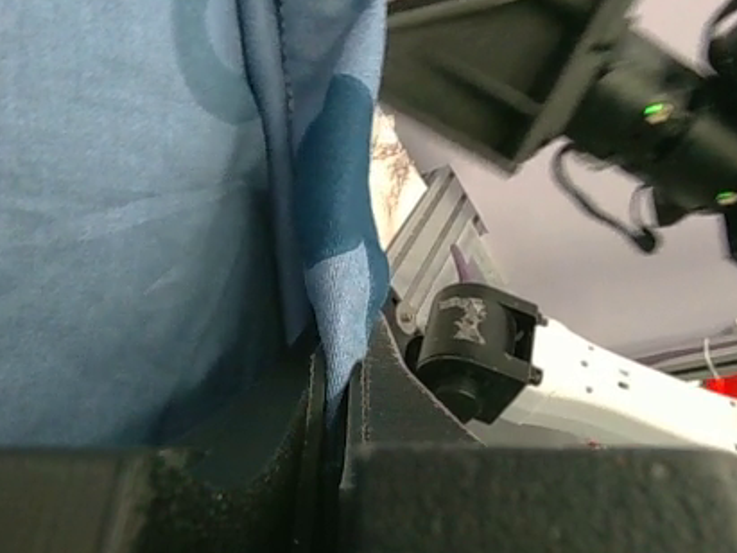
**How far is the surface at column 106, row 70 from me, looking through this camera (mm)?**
~114 millimetres

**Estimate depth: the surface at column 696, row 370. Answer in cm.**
~74.6 centimetres

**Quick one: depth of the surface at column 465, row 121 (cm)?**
~24.2 centimetres

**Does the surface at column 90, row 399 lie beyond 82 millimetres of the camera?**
yes

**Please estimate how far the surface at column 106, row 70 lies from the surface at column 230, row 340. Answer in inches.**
~2.1 inches

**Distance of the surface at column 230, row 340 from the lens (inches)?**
~5.3 inches

